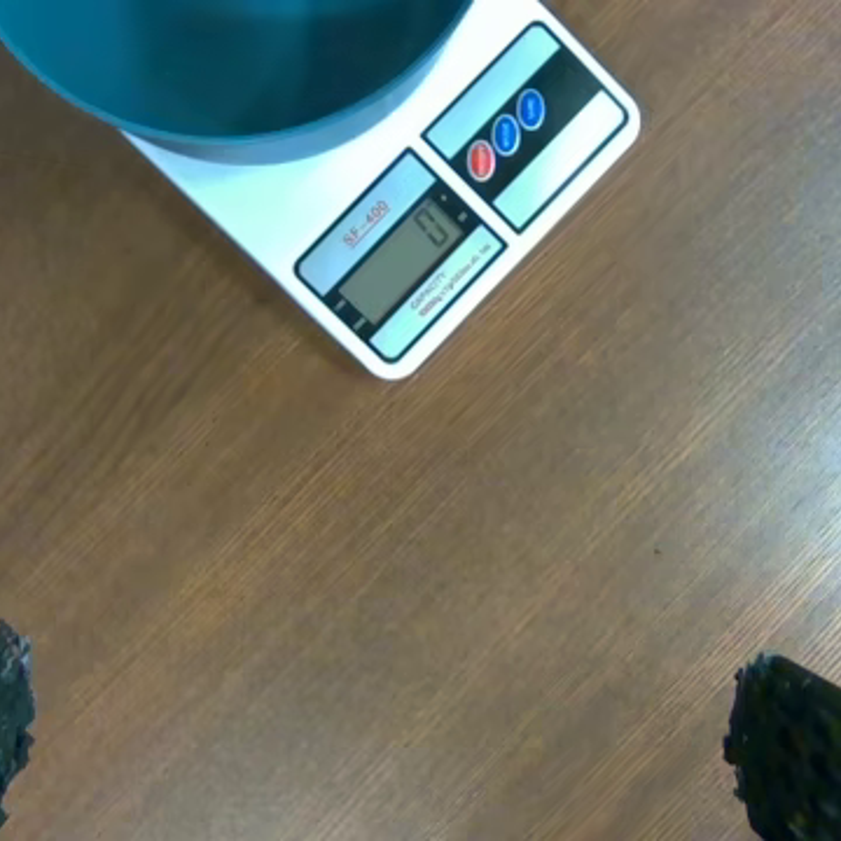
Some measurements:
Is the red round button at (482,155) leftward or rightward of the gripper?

right

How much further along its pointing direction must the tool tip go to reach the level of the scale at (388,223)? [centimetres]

23.3

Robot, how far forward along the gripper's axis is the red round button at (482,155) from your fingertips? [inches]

9.7

